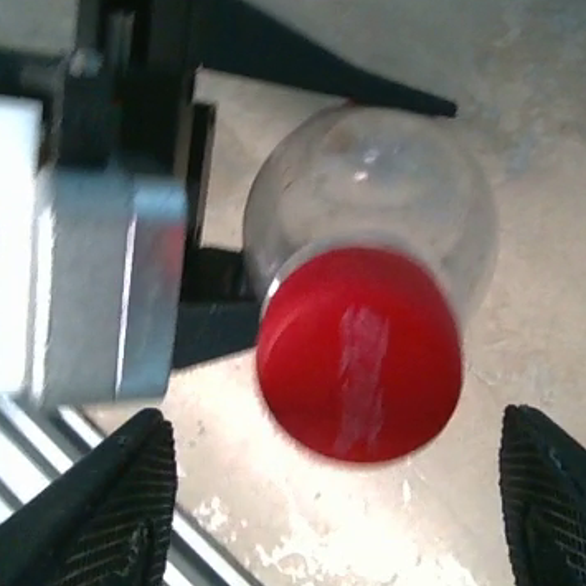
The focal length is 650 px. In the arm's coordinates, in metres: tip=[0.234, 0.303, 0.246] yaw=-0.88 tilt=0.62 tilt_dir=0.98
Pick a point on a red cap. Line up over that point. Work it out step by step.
Red cap: pixel (359, 354)
Where the gripper would land: (338, 442)
Error right in the image: about 0.004 m
Error up in the image: about 0.013 m
Image right, in the arm's axes = (cos(yaw), sin(yaw)) = (cos(-0.88), sin(-0.88)) = (0.637, -0.771)
Image up, in the arm's axes = (-sin(yaw), cos(yaw)) = (0.771, 0.637)
Move = error right * image right + error up * image up = 0.004 * (0.637, -0.771) + 0.013 * (0.771, 0.637) = (0.013, 0.005) m
New position = tip + move = (0.234, 0.303) + (0.013, 0.005) = (0.247, 0.308) m
Distance to move = sqrt(0.013^2 + 0.005^2) = 0.014 m
Lined up before the move (within 0.02 m)? 0.014 < 0.02, so yes
